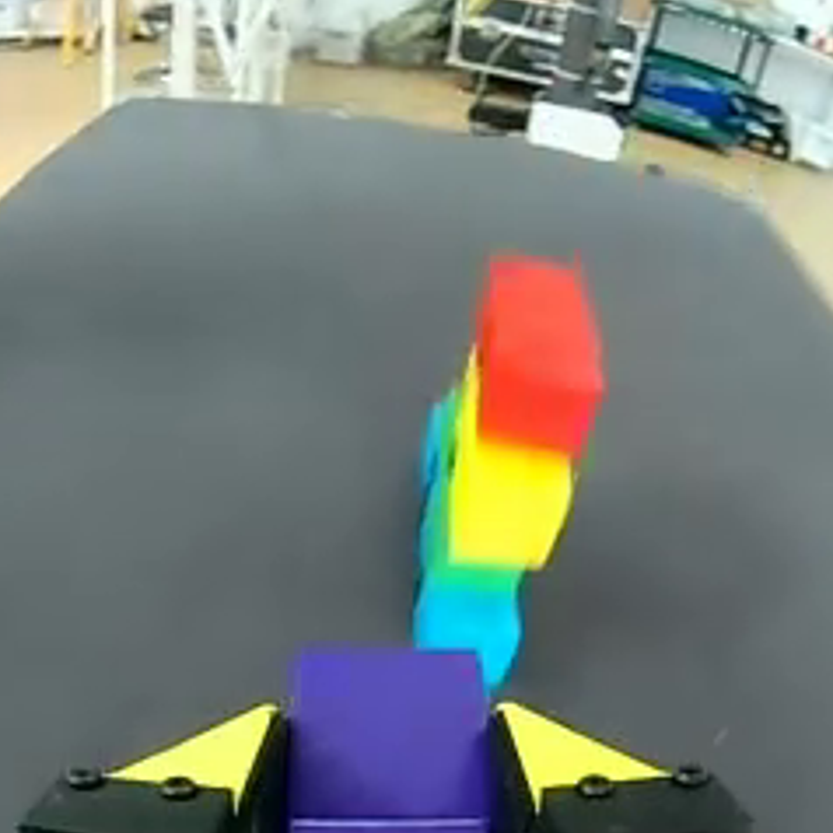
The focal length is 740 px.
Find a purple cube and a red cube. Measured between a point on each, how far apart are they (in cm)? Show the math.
Purple cube: at (386, 719), depth ~ 10.9 cm
Red cube: at (537, 330), depth ~ 21.4 cm
Difference in the image plane ~ 8.6 cm
Depth difference = 21.4 - 10.9 = 10.5 cm
Total distance = sqrt(difference in the image plane**2 + depth difference**2) = sqrt(8.6**2 + 10.5**2) = 13.6 cm
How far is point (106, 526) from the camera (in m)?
0.282
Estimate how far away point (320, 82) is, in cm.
347.9
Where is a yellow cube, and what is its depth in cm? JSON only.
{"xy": [505, 498], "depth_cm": 21.2}
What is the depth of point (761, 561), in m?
0.323
